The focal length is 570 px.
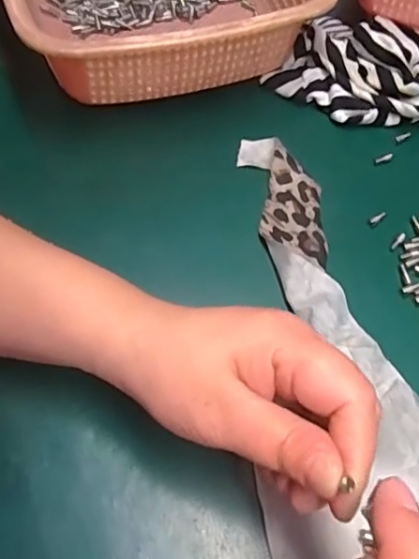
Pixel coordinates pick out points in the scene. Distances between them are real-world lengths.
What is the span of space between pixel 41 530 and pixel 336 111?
317mm

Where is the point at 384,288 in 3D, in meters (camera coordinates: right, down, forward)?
(0.106, 0.004, 0.338)

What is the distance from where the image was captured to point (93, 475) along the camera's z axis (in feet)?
0.913

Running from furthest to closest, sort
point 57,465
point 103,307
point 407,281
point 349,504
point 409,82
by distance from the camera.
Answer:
1. point 409,82
2. point 407,281
3. point 57,465
4. point 103,307
5. point 349,504

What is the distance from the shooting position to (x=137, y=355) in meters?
0.237

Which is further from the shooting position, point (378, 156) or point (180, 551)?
point (378, 156)

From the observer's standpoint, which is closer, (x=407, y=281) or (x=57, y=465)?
(x=57, y=465)

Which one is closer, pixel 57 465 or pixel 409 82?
pixel 57 465

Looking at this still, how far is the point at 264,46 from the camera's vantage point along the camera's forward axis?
375 mm

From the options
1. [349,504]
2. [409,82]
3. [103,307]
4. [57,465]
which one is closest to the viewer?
[349,504]

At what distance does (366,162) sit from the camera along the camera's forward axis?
0.389 metres

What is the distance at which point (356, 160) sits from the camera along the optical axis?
1.279 feet

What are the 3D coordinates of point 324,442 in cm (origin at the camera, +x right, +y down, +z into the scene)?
(4.1, 5.7, 20.4)

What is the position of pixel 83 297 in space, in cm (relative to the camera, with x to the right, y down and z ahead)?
(-5.5, 0.7, 25.5)

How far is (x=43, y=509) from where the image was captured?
10.62 inches

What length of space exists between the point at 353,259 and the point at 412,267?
0.037 metres

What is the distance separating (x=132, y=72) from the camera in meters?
0.360

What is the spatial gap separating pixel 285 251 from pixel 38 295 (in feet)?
0.479

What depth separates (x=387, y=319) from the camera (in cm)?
33.0

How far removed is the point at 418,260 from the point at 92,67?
0.777 ft

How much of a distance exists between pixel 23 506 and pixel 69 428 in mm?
39

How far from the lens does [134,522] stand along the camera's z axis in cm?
27.0

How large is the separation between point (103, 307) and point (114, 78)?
0.602ft
